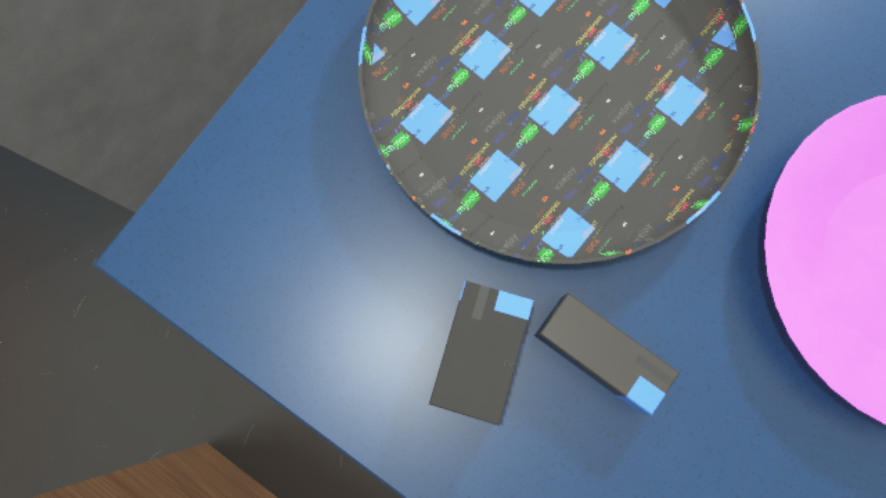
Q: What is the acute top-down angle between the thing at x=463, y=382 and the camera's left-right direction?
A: 73 deg
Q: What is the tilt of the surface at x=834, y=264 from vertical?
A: 90 deg
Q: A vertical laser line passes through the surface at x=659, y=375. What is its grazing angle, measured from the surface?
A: 90 deg
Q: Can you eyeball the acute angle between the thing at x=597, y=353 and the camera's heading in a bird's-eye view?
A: 52 deg
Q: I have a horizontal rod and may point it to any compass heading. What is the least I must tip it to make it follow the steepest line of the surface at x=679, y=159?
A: 1 deg
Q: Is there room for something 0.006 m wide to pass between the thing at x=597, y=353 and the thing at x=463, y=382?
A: yes
